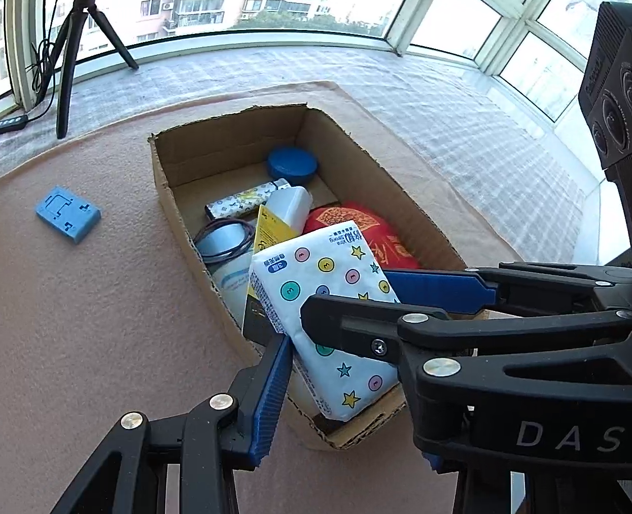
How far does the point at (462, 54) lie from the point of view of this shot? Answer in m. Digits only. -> 1.022
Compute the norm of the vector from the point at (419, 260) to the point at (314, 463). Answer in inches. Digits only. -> 7.2
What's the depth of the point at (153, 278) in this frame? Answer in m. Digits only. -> 0.219
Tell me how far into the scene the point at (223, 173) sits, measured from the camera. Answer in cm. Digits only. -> 28.9
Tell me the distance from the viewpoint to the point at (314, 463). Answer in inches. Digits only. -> 6.9
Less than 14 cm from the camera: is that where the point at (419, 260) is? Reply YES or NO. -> NO
